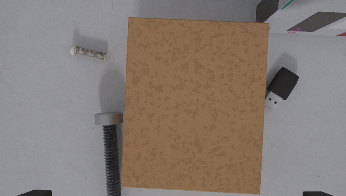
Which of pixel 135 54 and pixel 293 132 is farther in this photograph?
pixel 293 132

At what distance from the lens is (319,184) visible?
0.236 meters

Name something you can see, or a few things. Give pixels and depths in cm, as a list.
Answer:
- plug (280, 88): 22.7 cm
- box (194, 105): 19.1 cm
- bolt (111, 149): 22.4 cm

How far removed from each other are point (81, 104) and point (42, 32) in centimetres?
7.1

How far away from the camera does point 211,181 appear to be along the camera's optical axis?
0.192 metres

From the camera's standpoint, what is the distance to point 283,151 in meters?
0.236

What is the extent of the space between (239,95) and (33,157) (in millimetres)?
181

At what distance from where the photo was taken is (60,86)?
0.240 m

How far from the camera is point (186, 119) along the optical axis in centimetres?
19.1

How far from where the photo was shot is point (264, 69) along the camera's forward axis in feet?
0.623

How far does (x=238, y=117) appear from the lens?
0.191 m

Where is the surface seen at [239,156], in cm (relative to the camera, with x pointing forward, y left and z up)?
(19.1, -4.6, -4.0)

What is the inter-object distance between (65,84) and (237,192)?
0.164 meters

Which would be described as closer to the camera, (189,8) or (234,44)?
(234,44)

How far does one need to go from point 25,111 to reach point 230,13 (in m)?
0.195

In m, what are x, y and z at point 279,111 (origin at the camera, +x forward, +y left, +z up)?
(0.236, -0.091, -0.011)

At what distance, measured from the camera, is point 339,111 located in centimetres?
23.5
